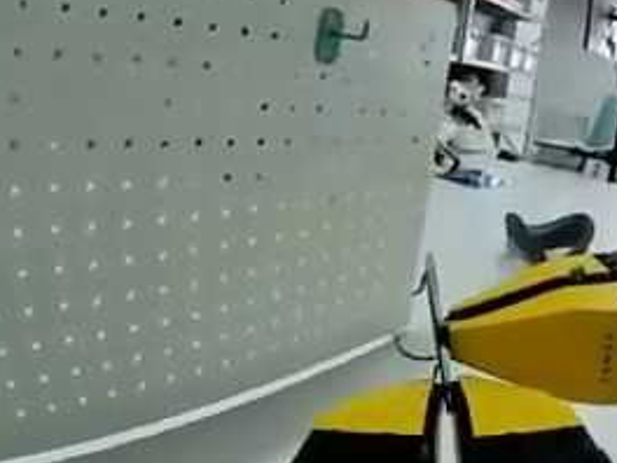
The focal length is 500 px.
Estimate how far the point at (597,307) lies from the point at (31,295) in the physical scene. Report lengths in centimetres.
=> Approximately 30.7 centimetres.
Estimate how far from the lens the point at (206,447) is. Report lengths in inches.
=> Approximately 14.4 inches.
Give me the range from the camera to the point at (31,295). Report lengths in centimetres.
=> Approximately 28.1 centimetres.
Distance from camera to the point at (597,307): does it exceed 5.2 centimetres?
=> Yep.
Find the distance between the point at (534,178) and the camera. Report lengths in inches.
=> Approximately 61.8 inches.
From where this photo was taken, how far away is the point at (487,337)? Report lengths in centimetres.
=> Approximately 11.0 centimetres.
